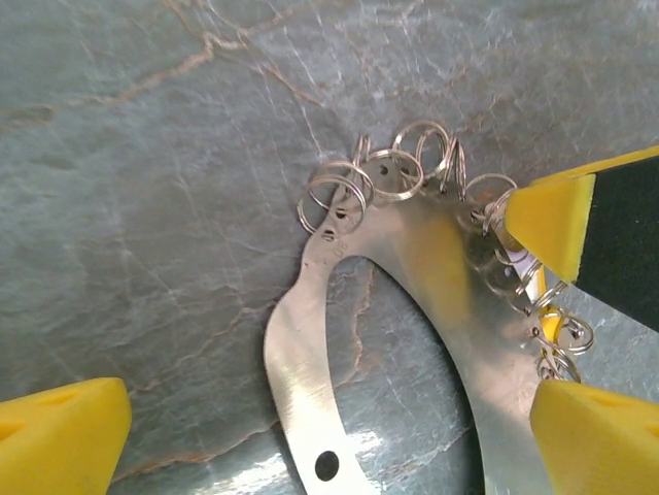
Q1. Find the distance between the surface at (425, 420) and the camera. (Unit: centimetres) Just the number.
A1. 15.5

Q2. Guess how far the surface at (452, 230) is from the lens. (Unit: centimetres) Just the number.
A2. 17.2

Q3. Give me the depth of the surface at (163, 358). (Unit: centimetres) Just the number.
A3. 11.7

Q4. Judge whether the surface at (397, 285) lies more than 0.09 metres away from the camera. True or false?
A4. True.

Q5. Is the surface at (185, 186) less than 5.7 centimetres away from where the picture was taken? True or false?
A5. False.

